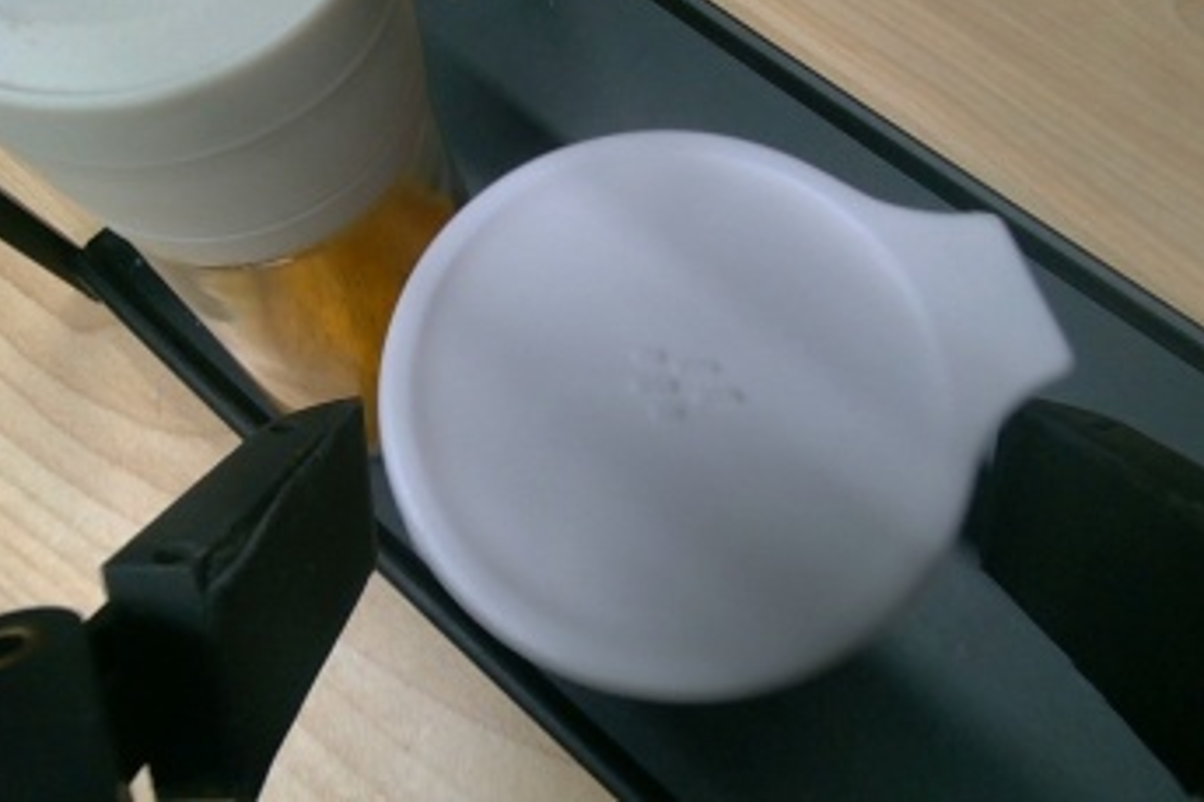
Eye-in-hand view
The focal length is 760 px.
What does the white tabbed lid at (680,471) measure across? About 5.6 cm.
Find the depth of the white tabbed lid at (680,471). It's roughly 7.4 cm from the lens.
